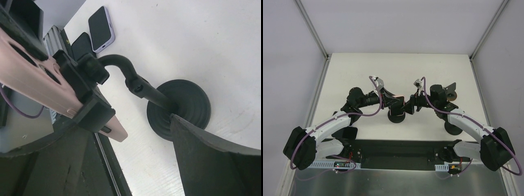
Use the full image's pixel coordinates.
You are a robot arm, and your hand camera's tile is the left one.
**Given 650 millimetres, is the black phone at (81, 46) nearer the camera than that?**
yes

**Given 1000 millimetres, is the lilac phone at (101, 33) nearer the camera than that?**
yes

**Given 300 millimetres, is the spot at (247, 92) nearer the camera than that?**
yes

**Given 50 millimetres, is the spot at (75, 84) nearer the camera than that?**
no

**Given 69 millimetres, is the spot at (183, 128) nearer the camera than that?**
no

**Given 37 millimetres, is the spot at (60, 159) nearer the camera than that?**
no

